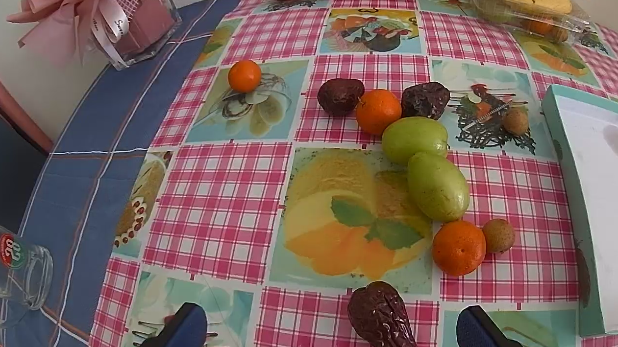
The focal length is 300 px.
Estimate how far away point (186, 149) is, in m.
0.275
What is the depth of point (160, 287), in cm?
21.8
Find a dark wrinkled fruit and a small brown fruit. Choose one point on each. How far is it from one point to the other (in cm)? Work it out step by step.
Dark wrinkled fruit: pixel (382, 328), depth: about 16.3 cm
Small brown fruit: pixel (498, 235), depth: about 17.9 cm
Offset in the image plane: about 9.8 cm
Depth offset = 17.9 - 16.3 = 1.6 cm
Distance = sqrt(offset in the image plane^2 + depth offset^2) = sqrt(9.8^2 + 1.6^2) = 9.9 cm
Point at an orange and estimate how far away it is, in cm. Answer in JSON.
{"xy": [457, 247], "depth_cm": 17.4}
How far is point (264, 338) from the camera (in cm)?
19.3
